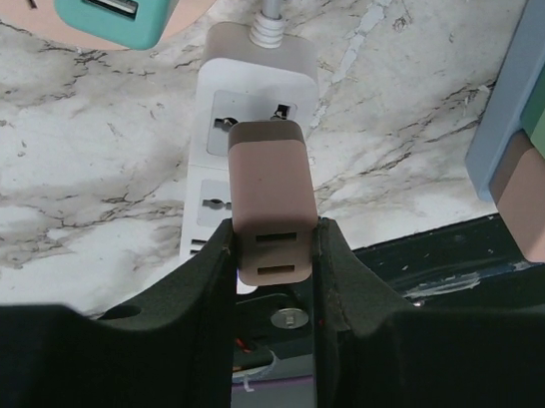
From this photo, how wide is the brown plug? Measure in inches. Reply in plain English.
I'd put it at 1.0 inches.
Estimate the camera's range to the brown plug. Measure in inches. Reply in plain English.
5.2 inches, roughly.
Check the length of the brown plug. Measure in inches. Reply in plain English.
Probably 2.2 inches.
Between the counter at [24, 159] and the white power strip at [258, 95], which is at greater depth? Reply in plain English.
the counter
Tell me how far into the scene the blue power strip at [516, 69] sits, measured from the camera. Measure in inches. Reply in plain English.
That's 7.5 inches.
